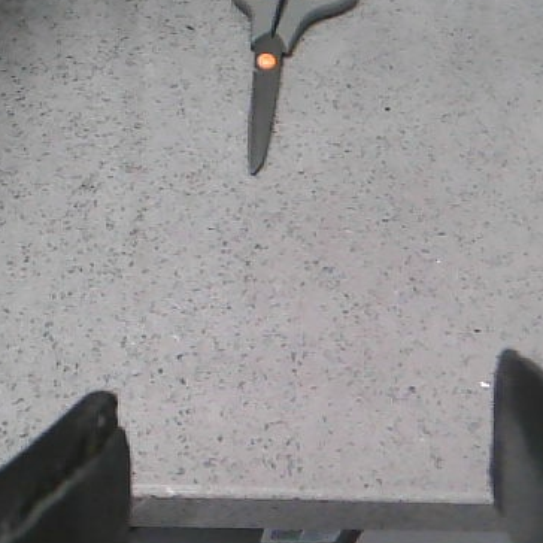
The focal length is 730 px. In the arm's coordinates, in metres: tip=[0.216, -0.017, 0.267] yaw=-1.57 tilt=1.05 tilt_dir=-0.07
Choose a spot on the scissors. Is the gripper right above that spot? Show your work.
Scissors: pixel (282, 12)
Spot straight below the gripper: below the image
Error right in the image ≈ 0.003 m
Error up in the image ≈ 0.335 m
Image right, in the arm's axes = (cos(yaw), sin(yaw)) = (cos(-1.57), sin(-1.57)) = (0.001, -1.000)
Image up, in the arm's axes = (-sin(yaw), cos(yaw)) = (1.000, 0.001)
Move = error right × image right + error up × image up = 0.003 × (0.001, -1.000) + 0.335 × (1.000, 0.001) = (0.335, -0.003) m
Target = tip + move = (0.216, -0.017) + (0.335, -0.003) = (0.551, -0.020) m
Distance to move = √(0.335² + (-0.003)²) = 0.335 m
Lined up (within 0.02 m)? 0.335 ≥ 0.02, so no
